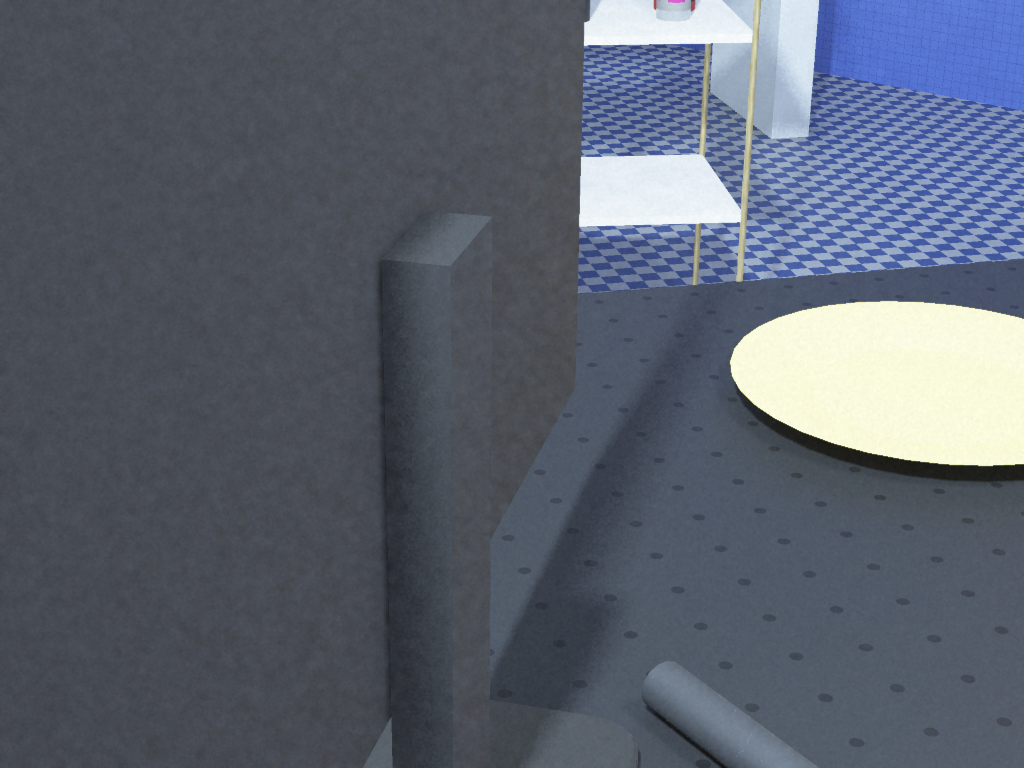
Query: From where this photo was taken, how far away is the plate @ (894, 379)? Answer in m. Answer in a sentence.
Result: The plate @ (894, 379) lies at roughly 1.22 meters from the camera.
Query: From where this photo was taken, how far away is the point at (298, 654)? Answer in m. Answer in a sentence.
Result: The point at (298, 654) lies at roughly 0.59 meters from the camera.
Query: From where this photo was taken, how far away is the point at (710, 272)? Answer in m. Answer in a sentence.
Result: The point at (710, 272) lies at roughly 3.34 meters from the camera.
